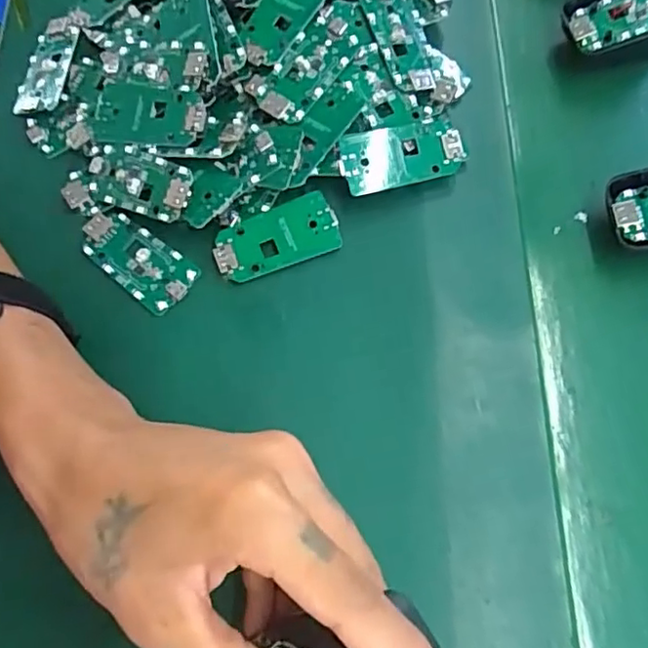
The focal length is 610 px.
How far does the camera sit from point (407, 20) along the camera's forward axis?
1.099 ft

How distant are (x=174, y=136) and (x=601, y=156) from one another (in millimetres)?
234

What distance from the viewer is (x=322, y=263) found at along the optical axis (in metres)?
0.311

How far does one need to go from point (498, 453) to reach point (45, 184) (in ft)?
0.888

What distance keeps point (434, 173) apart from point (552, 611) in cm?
20.9

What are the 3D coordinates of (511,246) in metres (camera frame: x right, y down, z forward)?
(0.097, -0.040, 0.316)

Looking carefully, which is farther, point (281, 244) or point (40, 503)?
point (281, 244)

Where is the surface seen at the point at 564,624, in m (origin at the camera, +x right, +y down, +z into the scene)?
(0.099, 0.124, 0.251)

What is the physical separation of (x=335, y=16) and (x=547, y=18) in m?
0.158

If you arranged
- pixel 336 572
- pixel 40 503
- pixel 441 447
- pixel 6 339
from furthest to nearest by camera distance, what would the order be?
1. pixel 441 447
2. pixel 6 339
3. pixel 40 503
4. pixel 336 572

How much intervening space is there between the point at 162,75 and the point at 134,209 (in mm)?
74

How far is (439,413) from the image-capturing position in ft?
0.950

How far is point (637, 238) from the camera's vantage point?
0.304m

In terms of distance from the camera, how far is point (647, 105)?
1.176 feet

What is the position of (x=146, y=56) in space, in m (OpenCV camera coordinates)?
(-0.095, -0.143, 0.326)

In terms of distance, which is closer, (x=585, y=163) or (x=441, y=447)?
(x=441, y=447)

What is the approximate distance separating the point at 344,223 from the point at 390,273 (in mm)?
35

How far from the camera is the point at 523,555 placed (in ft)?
0.853

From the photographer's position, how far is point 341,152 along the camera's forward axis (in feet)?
1.013

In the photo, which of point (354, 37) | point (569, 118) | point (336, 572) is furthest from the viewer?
point (569, 118)

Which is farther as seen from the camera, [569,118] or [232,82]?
[569,118]

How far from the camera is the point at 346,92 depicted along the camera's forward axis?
31.5 centimetres

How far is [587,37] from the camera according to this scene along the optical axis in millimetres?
346
